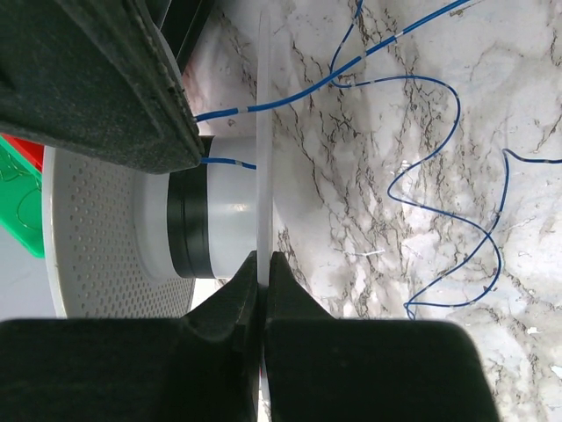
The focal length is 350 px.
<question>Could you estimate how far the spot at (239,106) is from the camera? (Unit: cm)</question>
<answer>Around 28.5cm.</answer>
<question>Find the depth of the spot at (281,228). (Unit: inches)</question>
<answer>12.5in, roughly.</answer>
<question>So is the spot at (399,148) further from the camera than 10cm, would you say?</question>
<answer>Yes</answer>
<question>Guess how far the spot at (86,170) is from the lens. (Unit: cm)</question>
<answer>The depth is 11.5cm.</answer>
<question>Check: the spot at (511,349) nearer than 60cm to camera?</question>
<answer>Yes</answer>
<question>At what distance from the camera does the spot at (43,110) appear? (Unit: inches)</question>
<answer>2.4in, roughly.</answer>
